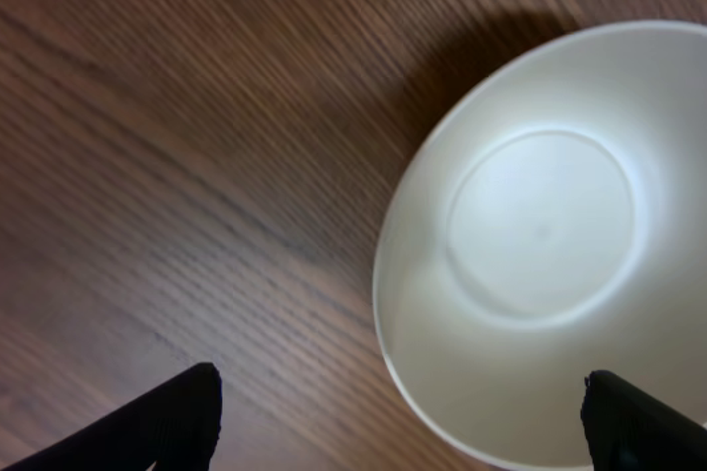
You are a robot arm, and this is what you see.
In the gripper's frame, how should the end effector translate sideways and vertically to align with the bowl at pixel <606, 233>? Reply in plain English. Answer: The alignment correction needed for the bowl at pixel <606, 233> in the gripper's frame is 101mm right and 23mm down.
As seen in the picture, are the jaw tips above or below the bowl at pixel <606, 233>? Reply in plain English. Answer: The jaw tips appear below the bowl at pixel <606, 233> in the picture.
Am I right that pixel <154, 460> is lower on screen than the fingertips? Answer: Yes.
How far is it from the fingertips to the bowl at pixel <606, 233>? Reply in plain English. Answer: From the end effector fingertips to the bowl at pixel <606, 233> it is 162mm.
